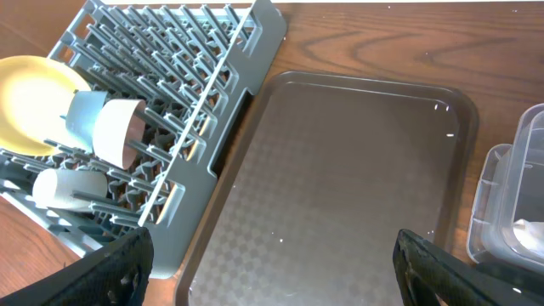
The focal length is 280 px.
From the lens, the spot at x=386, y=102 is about 39cm away.
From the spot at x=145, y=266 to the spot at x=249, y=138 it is 36cm.
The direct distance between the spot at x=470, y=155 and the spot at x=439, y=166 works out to 4cm.
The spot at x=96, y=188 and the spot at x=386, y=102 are 49cm apart.
